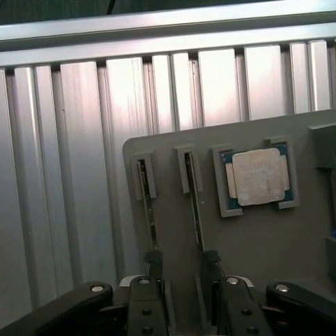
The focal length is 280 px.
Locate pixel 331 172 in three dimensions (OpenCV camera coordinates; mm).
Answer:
(135, 4, 227)

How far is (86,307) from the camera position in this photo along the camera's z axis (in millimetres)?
87

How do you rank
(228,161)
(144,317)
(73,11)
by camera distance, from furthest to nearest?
(73,11)
(228,161)
(144,317)

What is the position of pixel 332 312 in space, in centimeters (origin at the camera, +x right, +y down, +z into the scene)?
(5.0, 4.4, 8.3)

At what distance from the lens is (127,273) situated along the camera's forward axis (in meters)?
0.242

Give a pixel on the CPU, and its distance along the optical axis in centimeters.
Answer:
[256,177], 22.0 centimeters

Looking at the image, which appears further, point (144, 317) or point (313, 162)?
point (313, 162)

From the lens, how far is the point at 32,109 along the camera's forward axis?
0.781 ft

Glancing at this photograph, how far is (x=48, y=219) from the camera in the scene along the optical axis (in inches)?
9.48

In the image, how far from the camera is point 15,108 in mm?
240

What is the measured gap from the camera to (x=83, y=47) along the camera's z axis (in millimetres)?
237

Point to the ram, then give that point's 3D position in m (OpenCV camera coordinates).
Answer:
(194, 211), at (0.021, 0.034, 0.217)

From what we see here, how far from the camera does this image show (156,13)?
0.236 meters

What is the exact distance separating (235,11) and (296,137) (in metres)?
0.120

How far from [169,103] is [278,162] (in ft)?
0.335

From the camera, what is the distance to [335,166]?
0.209 metres

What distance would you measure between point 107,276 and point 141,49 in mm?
201

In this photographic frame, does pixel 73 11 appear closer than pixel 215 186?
No

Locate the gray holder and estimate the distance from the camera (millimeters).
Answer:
(270,245), 235 millimeters

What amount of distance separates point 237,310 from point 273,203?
0.539ft
